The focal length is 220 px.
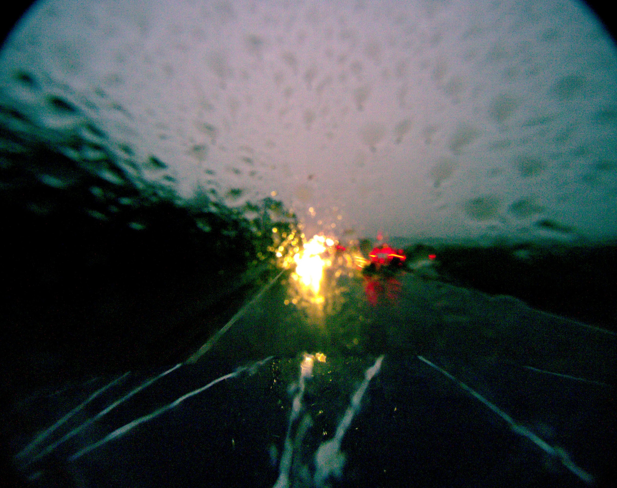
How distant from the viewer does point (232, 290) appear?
9.40 meters

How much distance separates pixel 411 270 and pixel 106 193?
1292cm

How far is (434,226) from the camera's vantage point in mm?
2192

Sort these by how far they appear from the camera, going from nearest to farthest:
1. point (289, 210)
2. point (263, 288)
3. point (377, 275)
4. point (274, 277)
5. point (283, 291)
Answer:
point (283, 291) → point (263, 288) → point (377, 275) → point (274, 277) → point (289, 210)

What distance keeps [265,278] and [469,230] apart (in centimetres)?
1083

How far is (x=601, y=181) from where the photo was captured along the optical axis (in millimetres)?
1380

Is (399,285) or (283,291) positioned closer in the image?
(283,291)

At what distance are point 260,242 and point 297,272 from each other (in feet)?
93.5

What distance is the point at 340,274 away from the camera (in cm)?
1192

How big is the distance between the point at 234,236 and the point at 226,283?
9.36m

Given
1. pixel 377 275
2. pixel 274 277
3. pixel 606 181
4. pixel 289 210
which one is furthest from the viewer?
pixel 289 210

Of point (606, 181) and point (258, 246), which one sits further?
point (258, 246)

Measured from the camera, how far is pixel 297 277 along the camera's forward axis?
444 inches

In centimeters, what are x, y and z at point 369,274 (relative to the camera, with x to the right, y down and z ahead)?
(323, 152, 1177)

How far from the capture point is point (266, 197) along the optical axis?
55.1 metres

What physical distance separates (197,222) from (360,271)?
11874mm

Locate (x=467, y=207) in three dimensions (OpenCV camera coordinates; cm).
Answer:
(153, -38, 211)

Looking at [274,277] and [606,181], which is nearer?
[606,181]

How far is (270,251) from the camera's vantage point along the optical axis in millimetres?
39447

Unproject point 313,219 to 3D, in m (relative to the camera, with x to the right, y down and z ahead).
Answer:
(0.05, -0.34, 2.73)

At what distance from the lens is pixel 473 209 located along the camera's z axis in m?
2.25

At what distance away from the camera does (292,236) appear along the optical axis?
60.1 metres

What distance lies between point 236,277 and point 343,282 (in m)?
7.05
